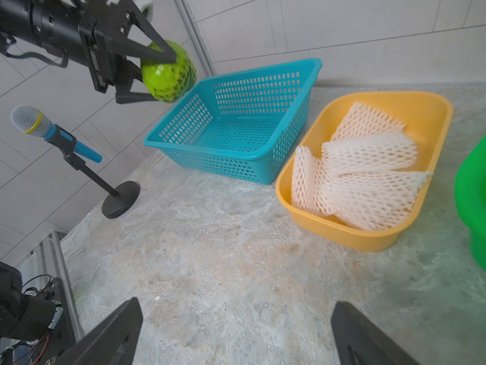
The horizontal and vertical correction to target the yellow bin located at (x=423, y=109) is 27.4 cm to the right and 5.7 cm up.
The approach-axis offset between the TCP and the yellow bin located at (x=423, y=109) is 25.9 cm.
